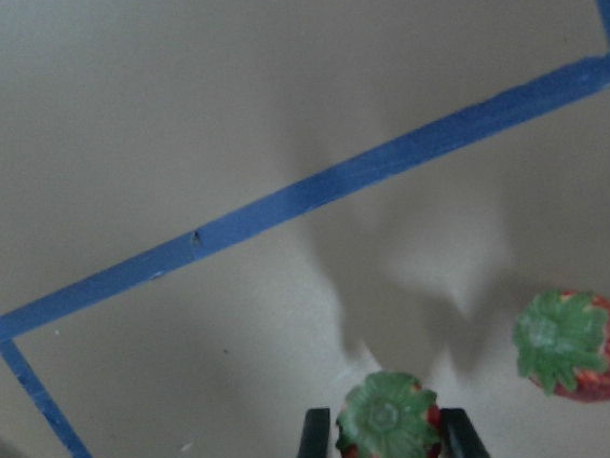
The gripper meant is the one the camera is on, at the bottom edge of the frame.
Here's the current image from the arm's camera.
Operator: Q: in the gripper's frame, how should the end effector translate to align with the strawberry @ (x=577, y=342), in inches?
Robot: right: 1.9 inches, up: 1.5 inches
